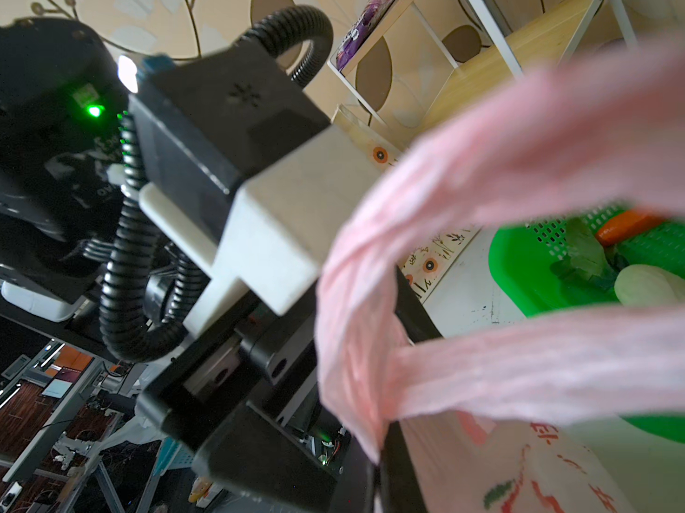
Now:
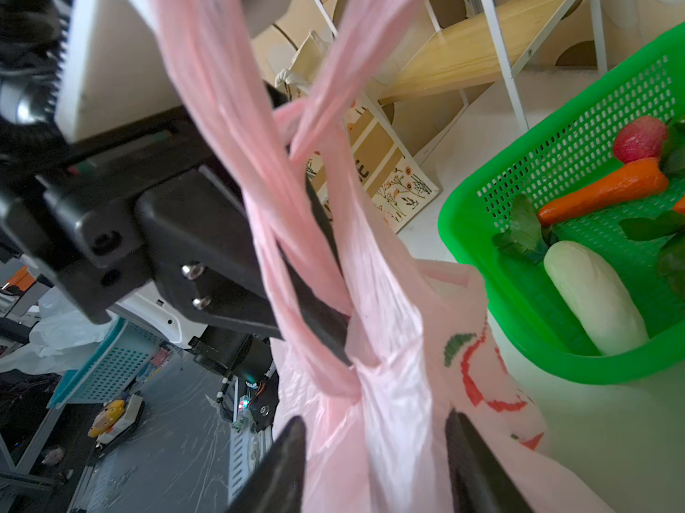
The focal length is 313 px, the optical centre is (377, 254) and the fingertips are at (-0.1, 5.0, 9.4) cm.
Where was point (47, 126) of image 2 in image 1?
[173, 321]
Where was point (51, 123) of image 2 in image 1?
[177, 318]
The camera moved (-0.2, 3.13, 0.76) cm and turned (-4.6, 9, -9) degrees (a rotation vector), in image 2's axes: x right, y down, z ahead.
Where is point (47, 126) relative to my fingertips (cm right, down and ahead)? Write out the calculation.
In image 1: (173, 321)
Lens distortion: small, but non-square pixels can throw off triangulation
Estimated depth ≈ 9.1 cm
Right of the camera ≈ -9.6 cm
Down from the camera ≈ -3.5 cm
Offset = (right, down, depth) - fingertips = (-9.6, -3.5, 9.1) - (-0.1, 5.0, 9.4) = (-9.5, -8.5, -0.3) cm
Between the fingers? no
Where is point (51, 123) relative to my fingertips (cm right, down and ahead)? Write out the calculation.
In image 1: (177, 318)
Lens distortion: small, but non-square pixels can throw off triangulation
Estimated depth ≈ 9.1 cm
Right of the camera ≈ -9.5 cm
Down from the camera ≈ -3.6 cm
Offset = (right, down, depth) - fingertips = (-9.5, -3.6, 9.1) - (-0.1, 5.0, 9.4) = (-9.4, -8.6, -0.3) cm
Between the fingers? no
